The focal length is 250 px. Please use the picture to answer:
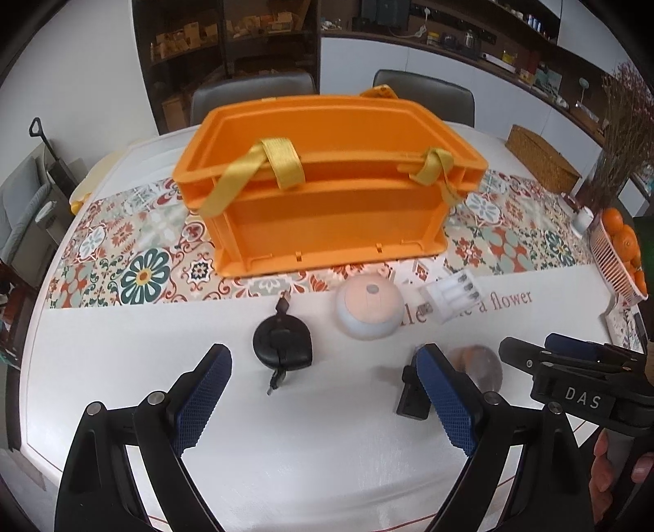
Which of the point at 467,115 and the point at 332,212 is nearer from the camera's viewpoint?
the point at 332,212

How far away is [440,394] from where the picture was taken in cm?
8.5

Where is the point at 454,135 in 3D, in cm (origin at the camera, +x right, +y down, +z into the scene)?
(15.0, -16.4, 22.6)

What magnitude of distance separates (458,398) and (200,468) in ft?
0.77

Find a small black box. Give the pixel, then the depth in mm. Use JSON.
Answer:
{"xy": [412, 395], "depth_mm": 198}

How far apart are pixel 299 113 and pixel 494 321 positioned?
37.0 cm

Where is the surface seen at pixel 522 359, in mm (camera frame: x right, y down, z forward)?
(129, 53, 120)

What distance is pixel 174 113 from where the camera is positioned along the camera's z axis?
0.94m

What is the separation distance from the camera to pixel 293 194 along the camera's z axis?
8.16 inches

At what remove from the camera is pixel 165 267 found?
0.955ft

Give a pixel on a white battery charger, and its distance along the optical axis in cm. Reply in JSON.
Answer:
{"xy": [451, 296], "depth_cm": 27.0}

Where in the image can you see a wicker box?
(541, 158)

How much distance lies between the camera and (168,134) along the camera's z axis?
0.56 metres

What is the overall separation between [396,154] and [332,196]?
6.8 centimetres

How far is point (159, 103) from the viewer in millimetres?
848

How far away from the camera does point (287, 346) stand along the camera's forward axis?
0.716 feet

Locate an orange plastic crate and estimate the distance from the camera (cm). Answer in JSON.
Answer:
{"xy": [327, 187], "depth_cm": 19.7}

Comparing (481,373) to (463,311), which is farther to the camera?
(463,311)

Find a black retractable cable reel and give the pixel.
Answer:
[283,344]

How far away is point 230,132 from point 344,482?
0.42m

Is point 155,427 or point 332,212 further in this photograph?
point 332,212

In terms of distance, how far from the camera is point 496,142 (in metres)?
0.61
